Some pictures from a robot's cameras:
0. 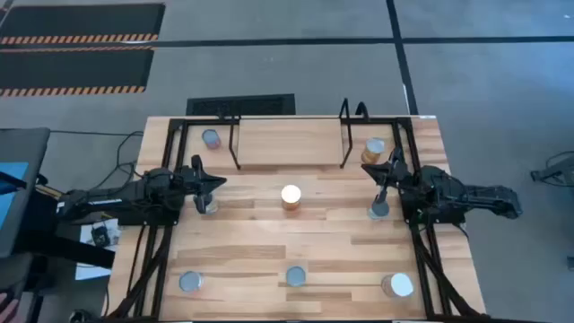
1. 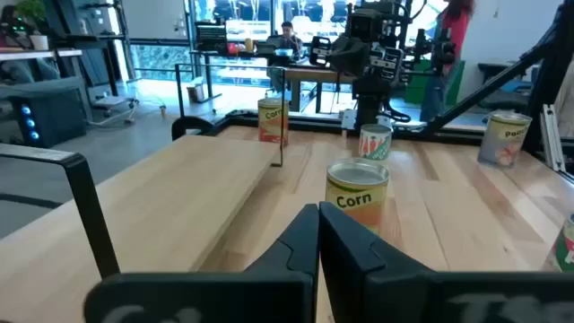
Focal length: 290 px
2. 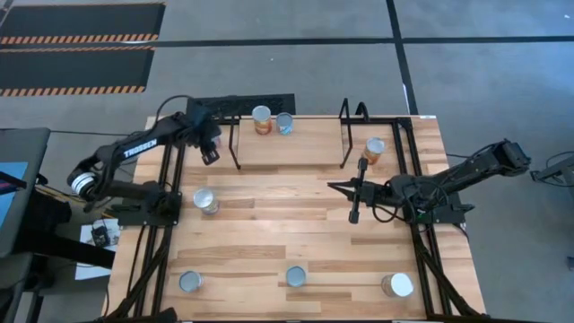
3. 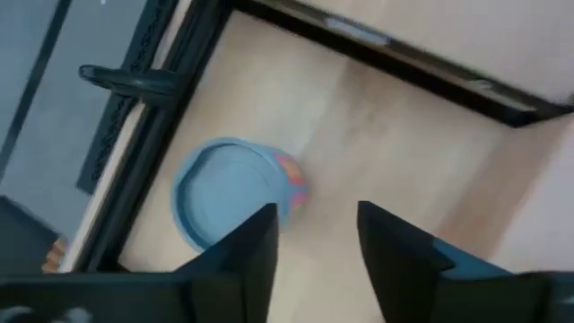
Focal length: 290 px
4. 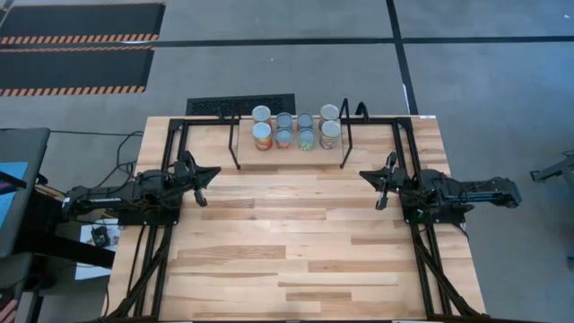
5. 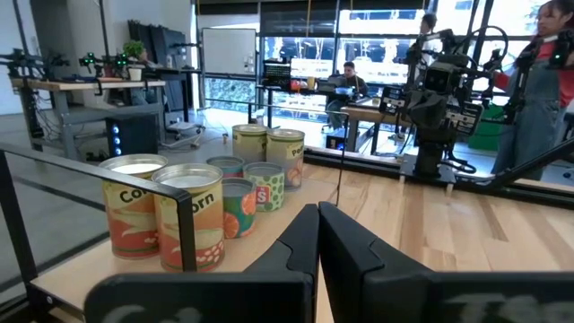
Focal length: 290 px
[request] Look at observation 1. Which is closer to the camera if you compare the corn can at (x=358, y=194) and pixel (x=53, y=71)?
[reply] the corn can at (x=358, y=194)
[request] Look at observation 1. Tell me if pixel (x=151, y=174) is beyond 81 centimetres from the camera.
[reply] no
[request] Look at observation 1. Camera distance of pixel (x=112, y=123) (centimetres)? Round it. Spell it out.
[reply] three hundred thirty-five centimetres
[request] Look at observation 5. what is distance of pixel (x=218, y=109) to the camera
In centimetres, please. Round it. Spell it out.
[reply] four hundred sixty-two centimetres
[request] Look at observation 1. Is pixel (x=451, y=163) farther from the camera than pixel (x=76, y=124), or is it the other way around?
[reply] pixel (x=76, y=124)
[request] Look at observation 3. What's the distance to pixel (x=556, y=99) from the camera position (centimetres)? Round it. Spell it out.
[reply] thirteen centimetres
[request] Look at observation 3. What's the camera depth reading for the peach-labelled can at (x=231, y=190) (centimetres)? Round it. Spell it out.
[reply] seventeen centimetres
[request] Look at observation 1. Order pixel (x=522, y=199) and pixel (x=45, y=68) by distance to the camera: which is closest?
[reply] pixel (x=522, y=199)
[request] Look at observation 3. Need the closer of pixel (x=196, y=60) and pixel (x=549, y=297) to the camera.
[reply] pixel (x=549, y=297)
